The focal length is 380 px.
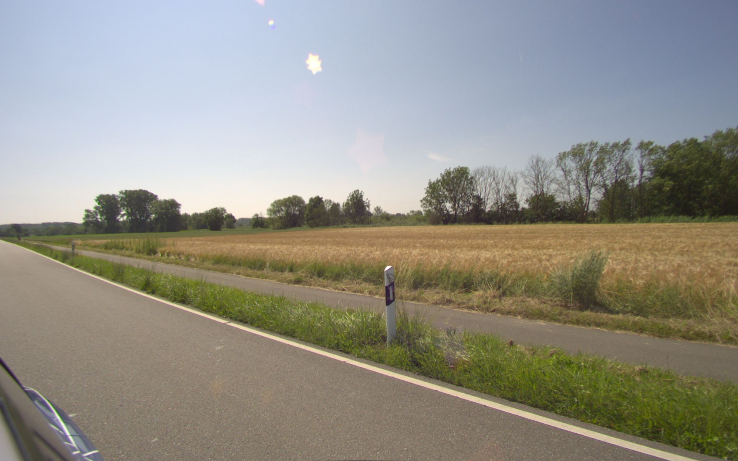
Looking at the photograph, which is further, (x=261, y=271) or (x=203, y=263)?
(x=203, y=263)

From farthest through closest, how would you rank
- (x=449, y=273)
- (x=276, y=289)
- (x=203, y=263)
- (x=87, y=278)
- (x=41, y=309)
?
(x=203, y=263), (x=87, y=278), (x=276, y=289), (x=449, y=273), (x=41, y=309)

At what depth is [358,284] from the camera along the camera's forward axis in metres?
11.5

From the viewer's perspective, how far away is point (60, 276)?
14.4 meters

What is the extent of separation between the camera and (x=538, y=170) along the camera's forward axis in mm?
75691

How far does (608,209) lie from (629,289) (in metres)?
73.7

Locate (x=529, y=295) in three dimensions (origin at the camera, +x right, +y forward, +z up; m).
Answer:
(3.62, 8.33, -1.40)

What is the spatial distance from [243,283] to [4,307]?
603 cm

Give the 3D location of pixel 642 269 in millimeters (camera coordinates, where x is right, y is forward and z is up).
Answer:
(6585, 9059, -929)

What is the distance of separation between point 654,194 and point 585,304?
76793 millimetres

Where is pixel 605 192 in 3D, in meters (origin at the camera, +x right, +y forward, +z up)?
(45.16, 71.52, 6.61)

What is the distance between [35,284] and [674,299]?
16401 mm

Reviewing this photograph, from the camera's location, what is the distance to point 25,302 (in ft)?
28.3

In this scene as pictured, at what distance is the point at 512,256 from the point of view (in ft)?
43.8

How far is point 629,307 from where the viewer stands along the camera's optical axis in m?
7.35

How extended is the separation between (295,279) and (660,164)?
73.9 m

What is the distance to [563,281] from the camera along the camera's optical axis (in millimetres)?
7805

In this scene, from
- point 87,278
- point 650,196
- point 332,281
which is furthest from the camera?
point 650,196

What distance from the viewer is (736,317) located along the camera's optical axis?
6.37 m

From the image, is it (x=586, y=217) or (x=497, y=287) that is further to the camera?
(x=586, y=217)

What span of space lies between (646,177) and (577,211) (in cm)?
1233

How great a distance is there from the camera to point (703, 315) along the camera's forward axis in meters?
6.52

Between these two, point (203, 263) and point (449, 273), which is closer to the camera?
point (449, 273)
